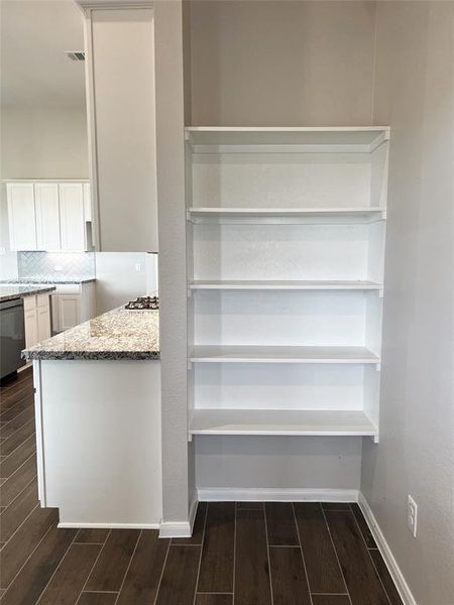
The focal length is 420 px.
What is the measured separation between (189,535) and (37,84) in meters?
4.89

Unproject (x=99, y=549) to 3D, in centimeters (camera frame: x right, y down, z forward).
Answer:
(-61, 118, 202)

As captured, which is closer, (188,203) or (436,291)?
(436,291)

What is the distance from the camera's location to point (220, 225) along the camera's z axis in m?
2.25

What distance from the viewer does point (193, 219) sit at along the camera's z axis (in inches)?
84.7

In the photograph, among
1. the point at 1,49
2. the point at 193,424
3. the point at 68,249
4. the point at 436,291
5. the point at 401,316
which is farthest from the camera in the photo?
the point at 68,249

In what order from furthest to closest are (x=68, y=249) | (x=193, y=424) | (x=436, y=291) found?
(x=68, y=249), (x=193, y=424), (x=436, y=291)

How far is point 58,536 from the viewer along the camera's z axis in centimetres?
211

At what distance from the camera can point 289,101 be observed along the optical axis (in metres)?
2.20

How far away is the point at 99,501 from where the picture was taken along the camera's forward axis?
7.08ft

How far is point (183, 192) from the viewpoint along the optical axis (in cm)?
193

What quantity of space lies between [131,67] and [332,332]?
1780 mm

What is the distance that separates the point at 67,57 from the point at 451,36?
12.1ft

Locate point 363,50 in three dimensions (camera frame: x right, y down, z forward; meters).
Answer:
(0.70, -1.29, 2.16)

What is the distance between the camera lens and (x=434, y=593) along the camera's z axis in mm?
1465

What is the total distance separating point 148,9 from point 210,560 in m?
2.75

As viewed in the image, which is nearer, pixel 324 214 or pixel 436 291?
pixel 436 291

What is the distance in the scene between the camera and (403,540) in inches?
68.9

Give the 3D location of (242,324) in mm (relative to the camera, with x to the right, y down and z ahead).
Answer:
(86, 119, 2318)

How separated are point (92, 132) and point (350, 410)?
2072mm

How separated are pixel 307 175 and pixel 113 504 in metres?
1.99

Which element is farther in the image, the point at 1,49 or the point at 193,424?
the point at 1,49

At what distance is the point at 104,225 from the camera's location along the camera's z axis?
231cm
